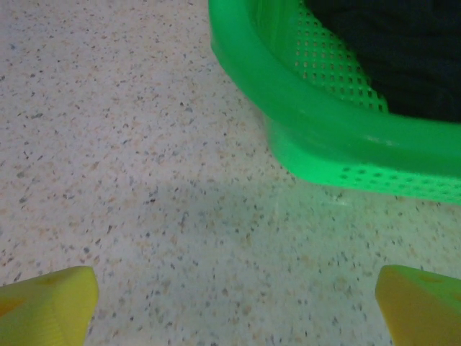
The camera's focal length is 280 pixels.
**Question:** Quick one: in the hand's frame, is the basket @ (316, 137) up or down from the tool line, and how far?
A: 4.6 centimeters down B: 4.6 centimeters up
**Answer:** B

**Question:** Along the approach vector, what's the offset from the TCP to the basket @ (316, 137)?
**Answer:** 1.0 centimeters

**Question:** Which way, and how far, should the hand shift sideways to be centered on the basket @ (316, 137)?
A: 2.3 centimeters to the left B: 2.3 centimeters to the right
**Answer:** B

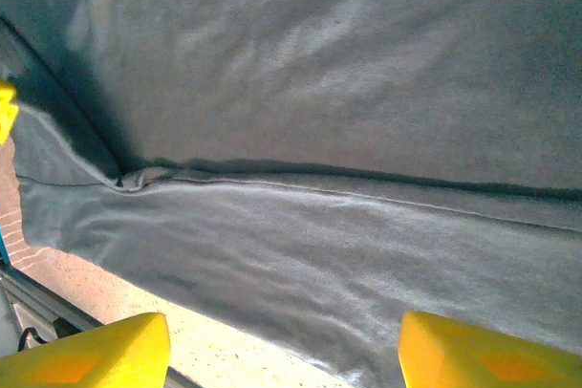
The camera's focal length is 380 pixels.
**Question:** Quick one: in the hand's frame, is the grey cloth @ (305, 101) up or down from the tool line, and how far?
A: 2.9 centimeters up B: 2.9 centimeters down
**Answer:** A

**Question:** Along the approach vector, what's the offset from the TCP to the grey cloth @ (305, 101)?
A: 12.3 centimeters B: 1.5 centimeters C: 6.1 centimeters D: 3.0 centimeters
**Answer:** A

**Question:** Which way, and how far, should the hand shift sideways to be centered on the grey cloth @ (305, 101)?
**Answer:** 1.2 centimeters to the right

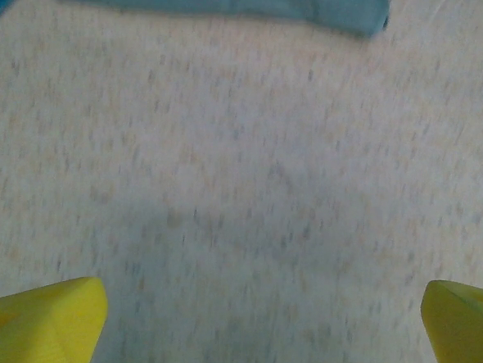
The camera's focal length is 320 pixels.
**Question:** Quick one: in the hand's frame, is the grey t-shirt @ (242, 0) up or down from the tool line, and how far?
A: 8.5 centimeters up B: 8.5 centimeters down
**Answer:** A

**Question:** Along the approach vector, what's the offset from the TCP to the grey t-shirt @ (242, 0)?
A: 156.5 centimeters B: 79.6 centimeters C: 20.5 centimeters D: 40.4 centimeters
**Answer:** C

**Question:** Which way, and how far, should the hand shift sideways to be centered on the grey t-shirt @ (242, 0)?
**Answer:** 1.7 centimeters to the left

